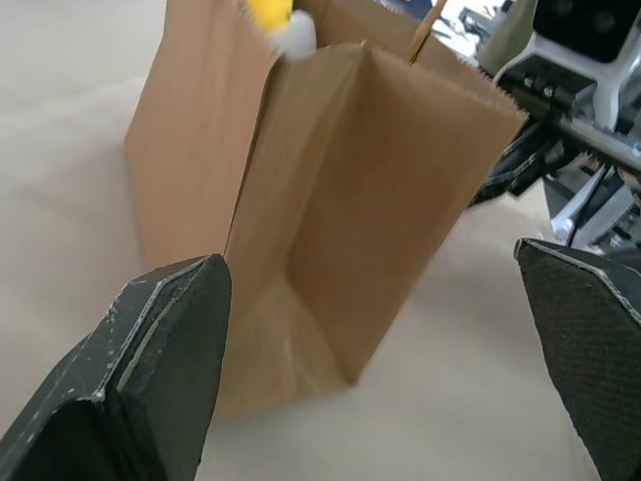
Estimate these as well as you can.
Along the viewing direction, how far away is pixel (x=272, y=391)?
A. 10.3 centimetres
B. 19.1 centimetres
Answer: B.
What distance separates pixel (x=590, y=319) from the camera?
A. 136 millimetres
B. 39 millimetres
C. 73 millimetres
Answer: C.
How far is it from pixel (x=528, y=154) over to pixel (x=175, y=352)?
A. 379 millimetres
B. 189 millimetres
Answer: B.
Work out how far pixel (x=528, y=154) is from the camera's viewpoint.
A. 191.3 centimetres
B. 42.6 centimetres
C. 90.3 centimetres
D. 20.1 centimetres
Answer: D.
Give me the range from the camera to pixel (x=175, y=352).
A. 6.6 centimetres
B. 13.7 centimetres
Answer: A.
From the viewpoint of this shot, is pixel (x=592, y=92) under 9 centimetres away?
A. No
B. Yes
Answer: A.
